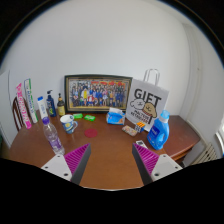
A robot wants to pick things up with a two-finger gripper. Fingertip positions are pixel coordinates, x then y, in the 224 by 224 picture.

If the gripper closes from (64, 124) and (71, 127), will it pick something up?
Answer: No

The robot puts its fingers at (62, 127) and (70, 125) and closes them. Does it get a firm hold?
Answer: No

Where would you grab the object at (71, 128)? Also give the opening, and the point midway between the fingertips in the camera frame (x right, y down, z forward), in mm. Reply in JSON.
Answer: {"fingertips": [[61, 126], [75, 123]], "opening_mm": 90, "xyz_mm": [-272, 84, 486]}

